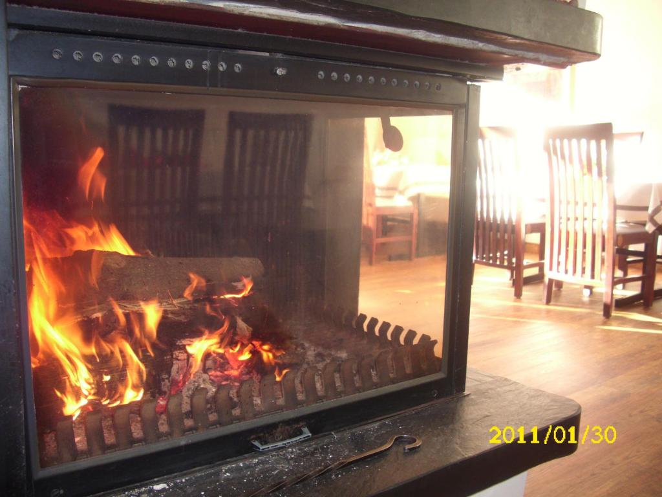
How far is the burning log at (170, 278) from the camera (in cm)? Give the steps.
Edges: (54, 271), (264, 271)
True size ≈ 36.0 cm
Size in pixels = 264 − 54 = 210 px
Focal length ≈ 650 px
Depth = focal length × true size ÷ size in pixels = 650 × 36.0 ÷ 210 = 111.4 cm
